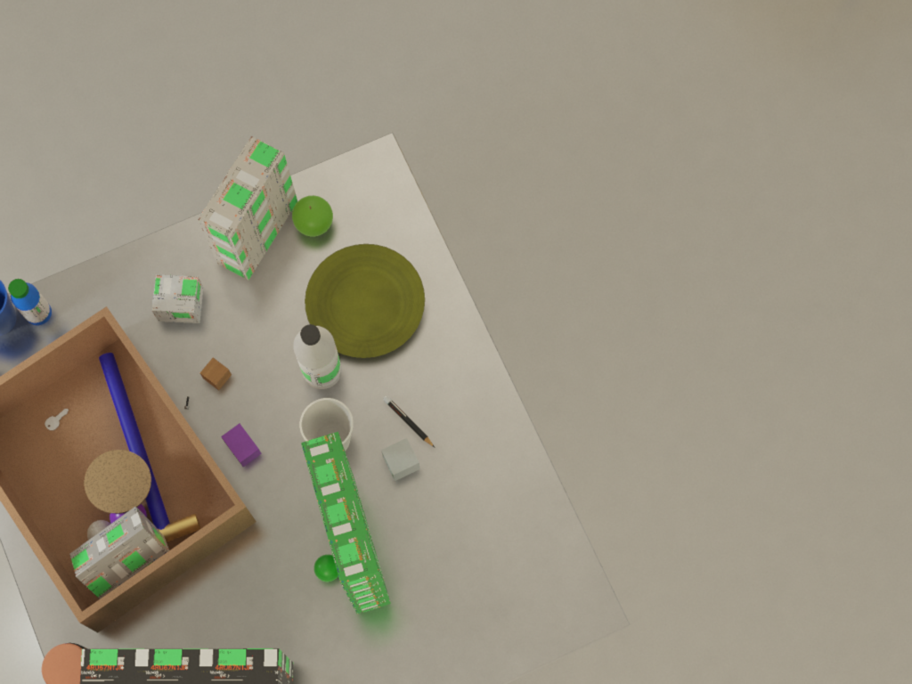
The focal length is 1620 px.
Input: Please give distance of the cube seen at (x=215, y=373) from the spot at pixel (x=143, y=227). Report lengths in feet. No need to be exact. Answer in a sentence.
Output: A straight line from the cube seen at (x=215, y=373) to the spot at pixel (x=143, y=227) would be 3 ft long.
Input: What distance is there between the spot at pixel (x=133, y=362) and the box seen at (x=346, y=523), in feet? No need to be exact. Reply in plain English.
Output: Straight-line distance, the spot at pixel (x=133, y=362) to the box seen at (x=346, y=523): 2 ft.
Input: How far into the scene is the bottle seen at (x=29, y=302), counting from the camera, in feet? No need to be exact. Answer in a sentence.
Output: From the lens, the bottle seen at (x=29, y=302) is about 9 ft away.
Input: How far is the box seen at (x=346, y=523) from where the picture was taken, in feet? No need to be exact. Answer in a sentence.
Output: Looking through the camera, the box seen at (x=346, y=523) is about 7 ft away.
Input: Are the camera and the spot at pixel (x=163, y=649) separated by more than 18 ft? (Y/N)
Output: N.
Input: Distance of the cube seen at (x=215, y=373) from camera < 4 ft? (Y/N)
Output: N.
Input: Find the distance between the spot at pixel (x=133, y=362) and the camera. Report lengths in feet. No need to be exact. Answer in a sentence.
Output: The spot at pixel (x=133, y=362) lies at roughly 9 ft from the camera.
